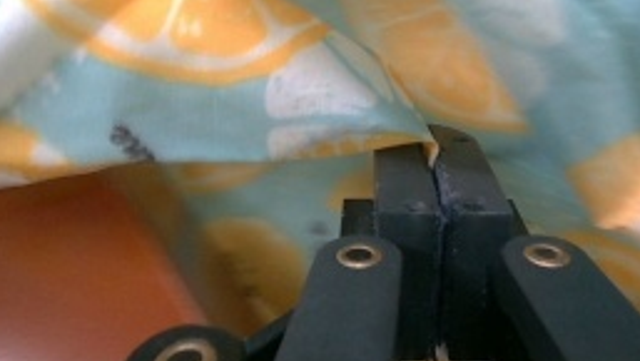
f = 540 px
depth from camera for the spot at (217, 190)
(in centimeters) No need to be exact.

roughly 13 centimeters

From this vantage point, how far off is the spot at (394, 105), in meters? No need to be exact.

roughly 0.10 meters

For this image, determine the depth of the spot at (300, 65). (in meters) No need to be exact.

roughly 0.10 meters

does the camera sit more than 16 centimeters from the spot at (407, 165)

no

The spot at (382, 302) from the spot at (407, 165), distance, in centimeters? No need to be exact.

roughly 3 centimeters

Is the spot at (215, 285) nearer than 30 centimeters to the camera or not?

yes

